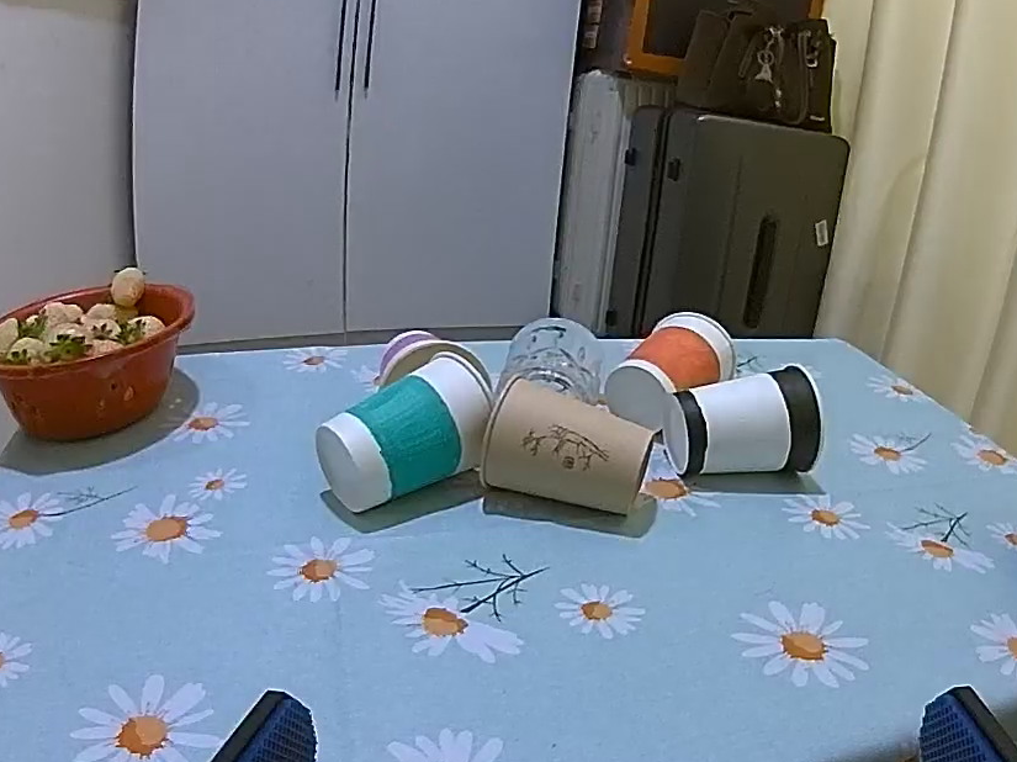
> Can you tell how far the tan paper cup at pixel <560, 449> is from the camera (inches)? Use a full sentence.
The z-distance from the camera to the tan paper cup at pixel <560, 449> is 16.5 inches.
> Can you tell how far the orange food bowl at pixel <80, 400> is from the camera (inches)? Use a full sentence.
The z-distance from the camera to the orange food bowl at pixel <80, 400> is 16.3 inches.
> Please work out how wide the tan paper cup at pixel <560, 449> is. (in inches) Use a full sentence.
To grasp the tan paper cup at pixel <560, 449>, the gripper must open about 2.2 inches.
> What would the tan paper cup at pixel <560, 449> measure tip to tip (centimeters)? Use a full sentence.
The object referred to as the tan paper cup at pixel <560, 449> is roughly 9.1 centimeters long.
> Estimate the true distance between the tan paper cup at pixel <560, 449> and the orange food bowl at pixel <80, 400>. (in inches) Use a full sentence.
Measured in 3D, the distance from the tan paper cup at pixel <560, 449> to the orange food bowl at pixel <80, 400> is 12.9 inches.
